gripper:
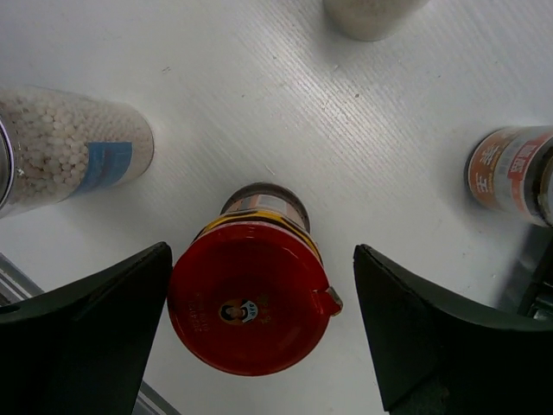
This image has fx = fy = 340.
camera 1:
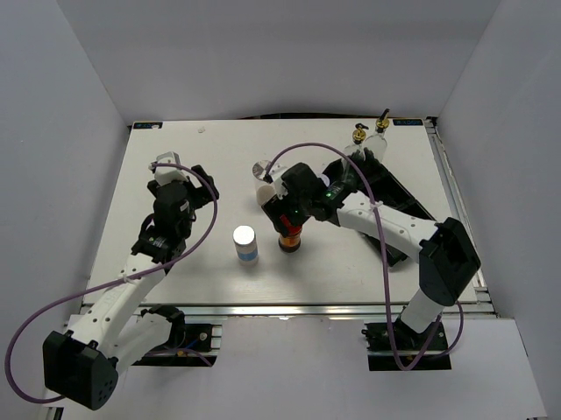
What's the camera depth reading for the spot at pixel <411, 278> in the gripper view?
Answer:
The spot at pixel <411, 278> in the gripper view sits about 10.1 cm away.
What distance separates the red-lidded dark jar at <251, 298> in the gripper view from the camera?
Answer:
I'd estimate 12.8 cm.
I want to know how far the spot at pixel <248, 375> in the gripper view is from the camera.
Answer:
The spot at pixel <248, 375> in the gripper view sits about 13.7 cm away.
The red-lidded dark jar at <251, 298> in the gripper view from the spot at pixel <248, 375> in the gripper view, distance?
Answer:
Estimated: 3.5 cm.
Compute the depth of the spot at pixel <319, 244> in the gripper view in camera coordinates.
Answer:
Close to 26.6 cm.
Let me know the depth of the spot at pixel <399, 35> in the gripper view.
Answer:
About 23.2 cm.
